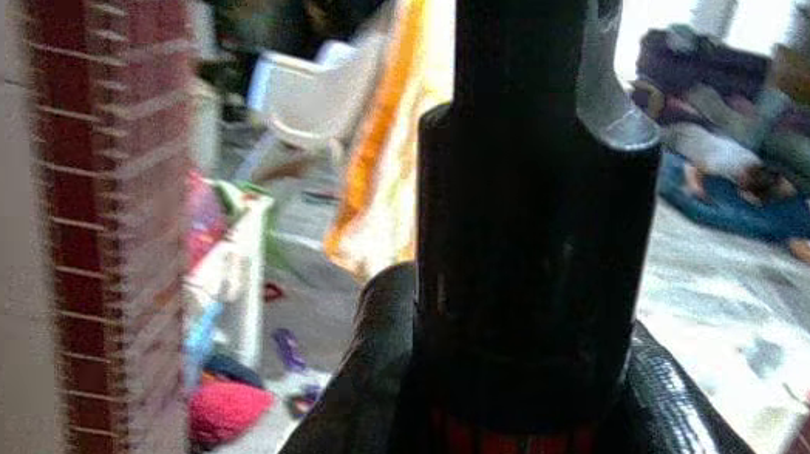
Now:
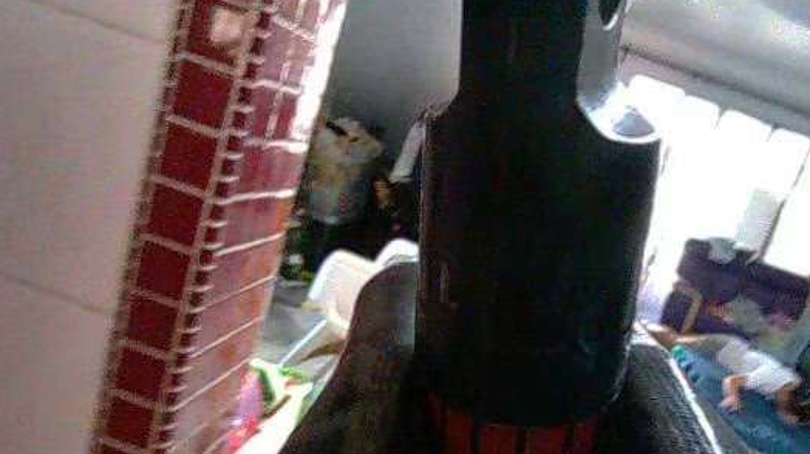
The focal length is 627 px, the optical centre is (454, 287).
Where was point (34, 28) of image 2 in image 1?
out of view
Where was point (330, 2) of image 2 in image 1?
out of view
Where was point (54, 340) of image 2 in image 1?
out of view
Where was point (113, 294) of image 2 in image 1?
[15, 58]
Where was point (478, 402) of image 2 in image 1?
on the gripper
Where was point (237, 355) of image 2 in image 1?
[174, 133]
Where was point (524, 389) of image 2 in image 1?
on the gripper
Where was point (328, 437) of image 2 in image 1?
on the gripper
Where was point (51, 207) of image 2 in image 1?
out of view
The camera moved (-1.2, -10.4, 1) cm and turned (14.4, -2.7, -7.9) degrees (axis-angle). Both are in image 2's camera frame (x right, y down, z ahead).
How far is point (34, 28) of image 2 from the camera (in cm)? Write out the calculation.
In image 1: out of view, so can't triangulate
Depth ≈ 51.8 cm
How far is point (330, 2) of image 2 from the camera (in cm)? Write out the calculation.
In image 1: out of view, so can't triangulate
Depth ≈ 60.4 cm
